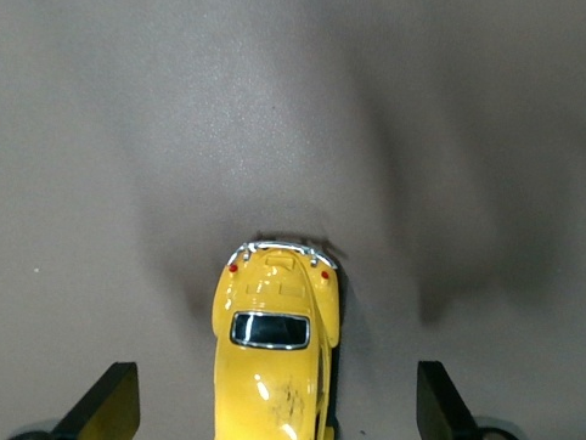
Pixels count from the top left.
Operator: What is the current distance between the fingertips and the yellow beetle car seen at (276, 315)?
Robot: ~2.6 centimeters
